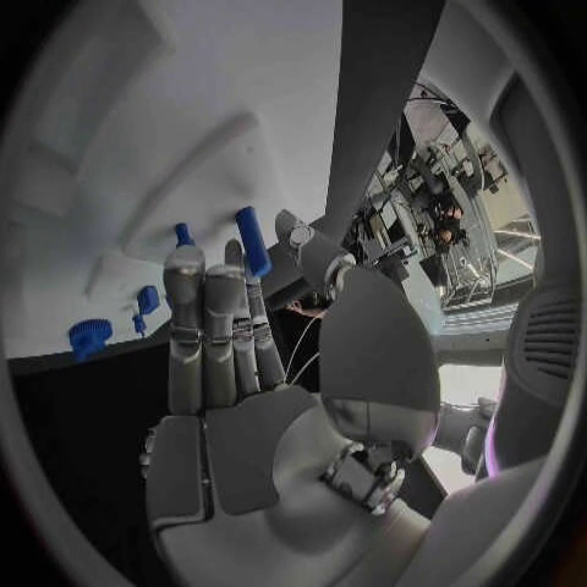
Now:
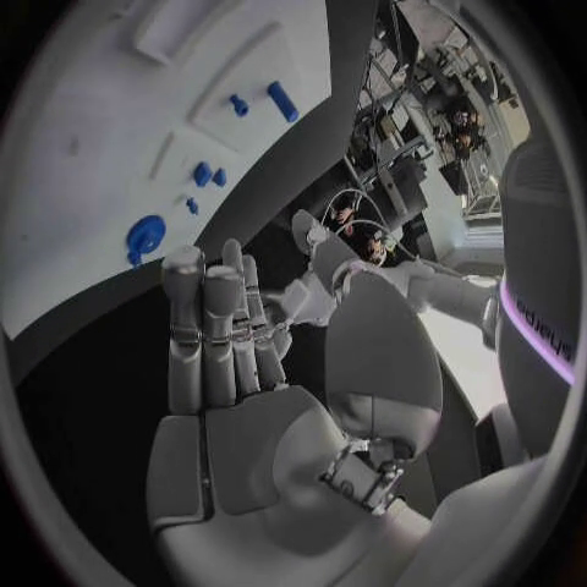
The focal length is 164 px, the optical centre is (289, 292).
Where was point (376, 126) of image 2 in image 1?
[365, 224]
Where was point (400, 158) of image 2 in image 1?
[386, 256]
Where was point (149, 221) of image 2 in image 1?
[92, 325]
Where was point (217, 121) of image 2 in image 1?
[159, 250]
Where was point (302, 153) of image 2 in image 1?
[284, 264]
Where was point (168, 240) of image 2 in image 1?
[120, 333]
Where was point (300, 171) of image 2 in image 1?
[281, 277]
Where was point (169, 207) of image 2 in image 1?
[115, 314]
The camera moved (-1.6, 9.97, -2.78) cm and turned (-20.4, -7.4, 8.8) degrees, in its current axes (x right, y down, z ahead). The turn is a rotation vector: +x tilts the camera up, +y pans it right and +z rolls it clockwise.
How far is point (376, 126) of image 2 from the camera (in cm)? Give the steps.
Same point in image 1: (365, 224)
Lens distortion: too large to triangulate
Estimated depth ≈ 89.5 cm
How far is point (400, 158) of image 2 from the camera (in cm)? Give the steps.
Same point in image 1: (386, 256)
Lens distortion: too large to triangulate
Estimated depth ≈ 94.2 cm
